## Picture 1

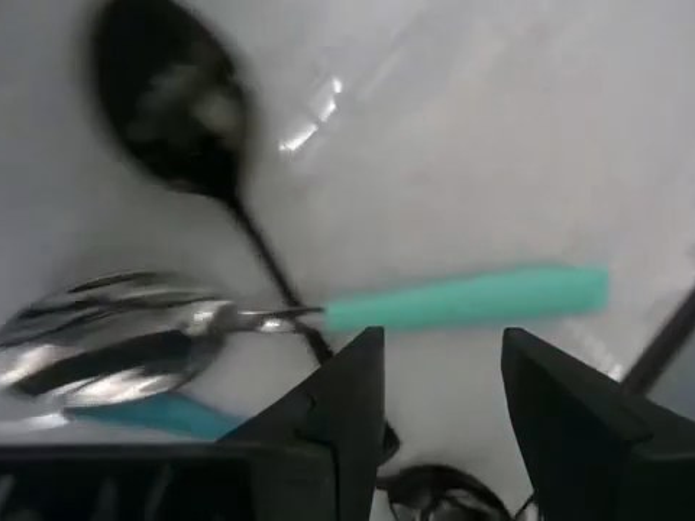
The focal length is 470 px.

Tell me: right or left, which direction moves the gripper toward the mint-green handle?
right
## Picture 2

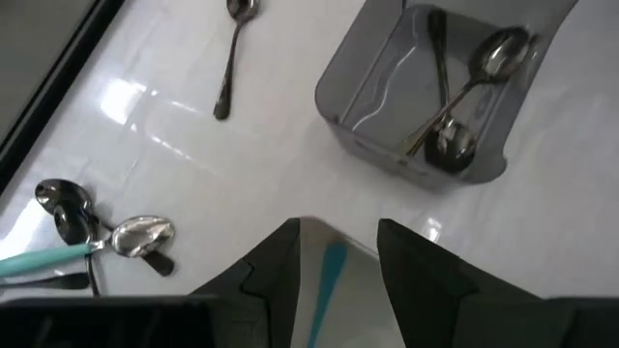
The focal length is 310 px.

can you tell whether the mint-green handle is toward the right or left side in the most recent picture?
left
